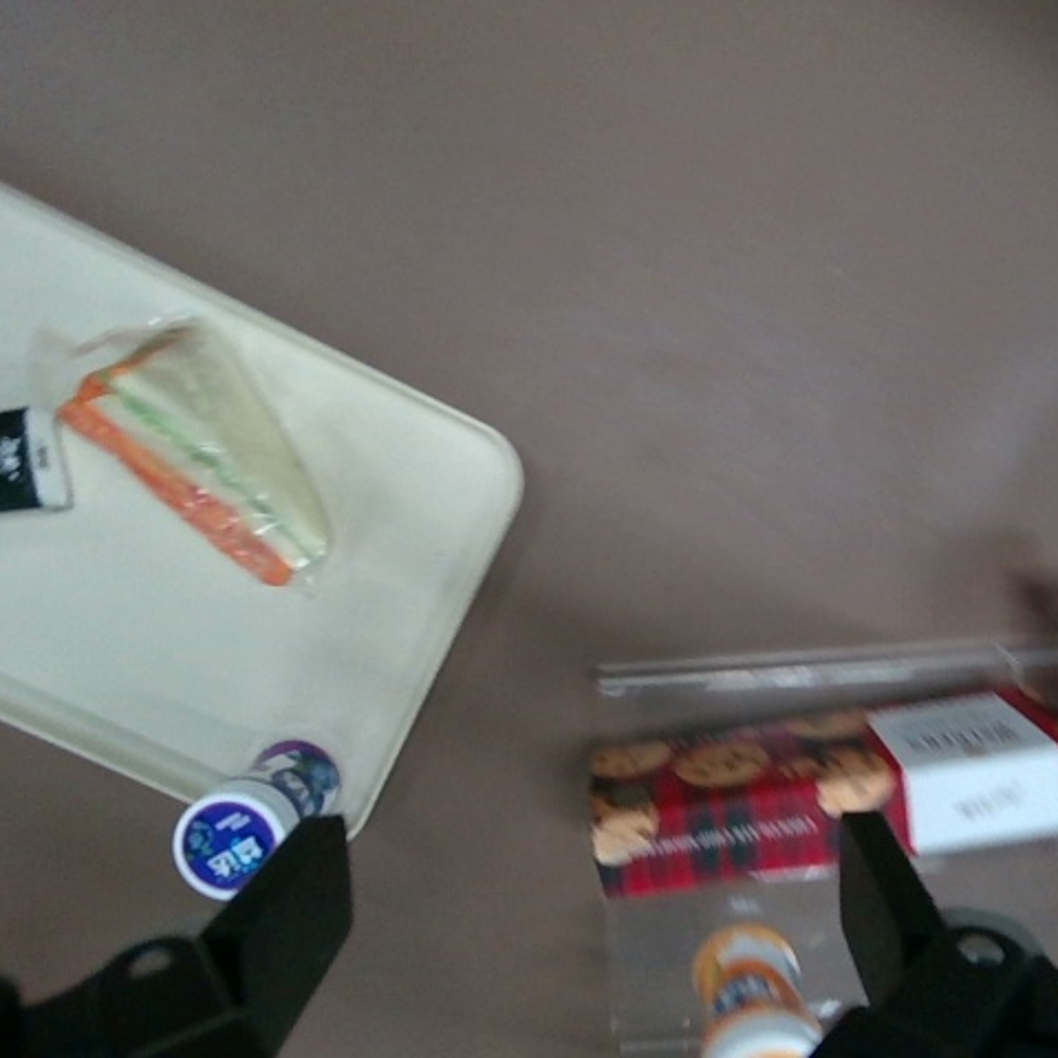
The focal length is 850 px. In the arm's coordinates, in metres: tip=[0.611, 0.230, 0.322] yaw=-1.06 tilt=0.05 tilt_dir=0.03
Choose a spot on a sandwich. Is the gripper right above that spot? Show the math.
Sandwich: pixel (199, 450)
Going straight down, the gripper lands at: (628, 575)
Gap right in the image ≈ -0.199 m
Gap up in the image ≈ 0.075 m
Image right, in the arm's axes = (cos(yaw), sin(yaw)) = (cos(-1.06), sin(-1.06)) = (0.489, -0.872)
Image up, in the arm's axes = (-sin(yaw), cos(yaw)) = (0.872, 0.489)
Move = gap right × image right + gap up × image up = -0.199 × (0.489, -0.872) + 0.075 × (0.872, 0.489) = (-0.032, 0.210) m
Target = tip + move = (0.611, 0.230) + (-0.032, 0.210) = (0.579, 0.440) m
Distance to move = √((-0.032)² + 0.210²) = 0.212 m
Lined up (within 0.02 m)? 0.212 ≥ 0.02, so no
